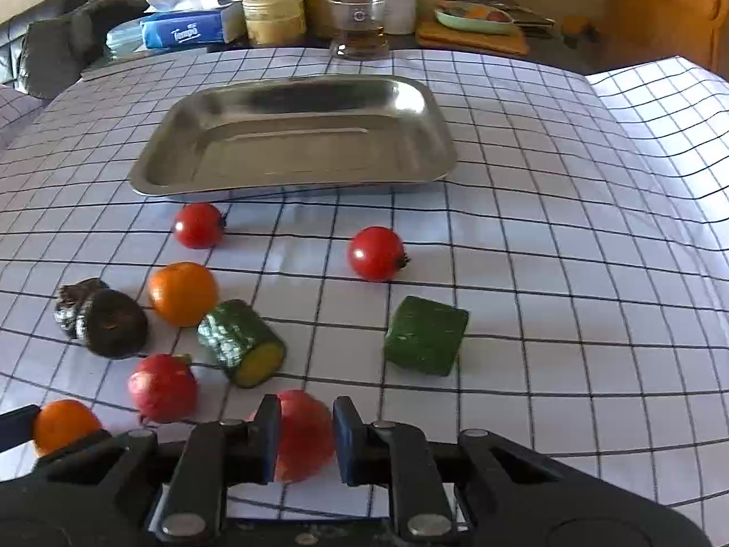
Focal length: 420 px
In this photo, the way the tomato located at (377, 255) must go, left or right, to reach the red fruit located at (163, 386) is left.
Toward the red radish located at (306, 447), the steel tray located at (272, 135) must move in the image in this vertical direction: down.
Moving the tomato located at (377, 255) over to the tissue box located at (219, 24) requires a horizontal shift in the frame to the left.
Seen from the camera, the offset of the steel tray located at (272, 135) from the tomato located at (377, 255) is 7.6 cm to the left, 13.2 cm up and 13.7 cm forward.
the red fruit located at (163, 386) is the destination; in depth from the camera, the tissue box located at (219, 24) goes closer
